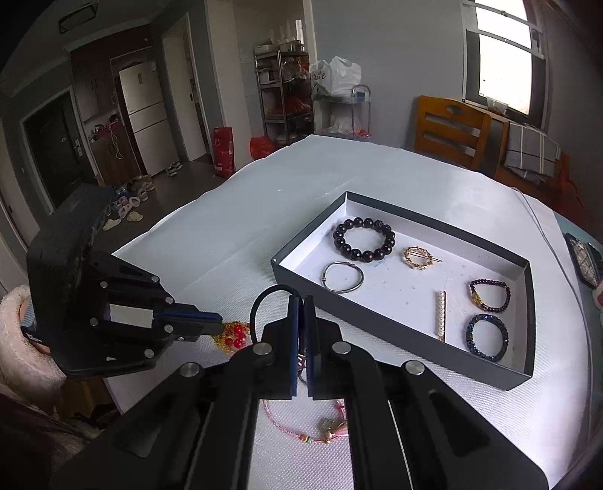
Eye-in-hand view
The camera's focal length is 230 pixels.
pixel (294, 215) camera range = 14.3 in
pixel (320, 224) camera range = 11.6 in
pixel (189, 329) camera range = 6.3 in
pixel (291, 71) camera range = 76.6 in
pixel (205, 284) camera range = 10.7 in
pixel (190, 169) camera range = 105.7 in
